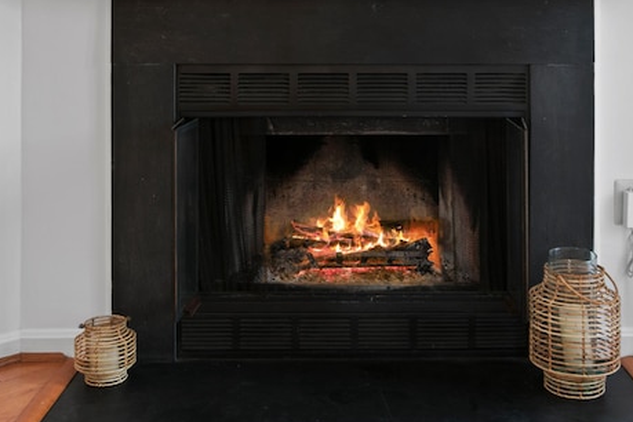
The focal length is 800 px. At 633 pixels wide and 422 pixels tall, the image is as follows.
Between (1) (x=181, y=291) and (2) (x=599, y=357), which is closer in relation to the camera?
(2) (x=599, y=357)

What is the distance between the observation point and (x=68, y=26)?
2336 millimetres

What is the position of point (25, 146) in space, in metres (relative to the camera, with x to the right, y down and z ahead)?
(-0.86, -0.19, 2.38)

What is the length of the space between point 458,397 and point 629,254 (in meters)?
0.72

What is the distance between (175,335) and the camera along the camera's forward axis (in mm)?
2377

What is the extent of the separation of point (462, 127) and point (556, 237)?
448 millimetres

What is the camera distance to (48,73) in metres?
2.35

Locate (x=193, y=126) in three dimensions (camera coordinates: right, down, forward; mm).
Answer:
(-379, -263, 2480)

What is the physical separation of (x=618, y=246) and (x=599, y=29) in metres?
0.64

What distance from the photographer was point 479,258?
254cm

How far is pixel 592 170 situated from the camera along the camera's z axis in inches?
91.2

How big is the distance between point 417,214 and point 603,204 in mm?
586

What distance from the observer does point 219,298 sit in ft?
8.24

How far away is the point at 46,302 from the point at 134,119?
24.1 inches

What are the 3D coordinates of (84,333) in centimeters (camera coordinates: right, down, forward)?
(-62, 33, 219)

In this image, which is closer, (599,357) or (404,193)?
(599,357)

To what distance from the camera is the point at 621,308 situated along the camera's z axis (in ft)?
7.76

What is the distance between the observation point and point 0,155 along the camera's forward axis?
234 centimetres

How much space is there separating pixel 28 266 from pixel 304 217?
0.86 m

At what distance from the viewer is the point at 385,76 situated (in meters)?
2.29

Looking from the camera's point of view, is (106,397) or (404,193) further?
(404,193)
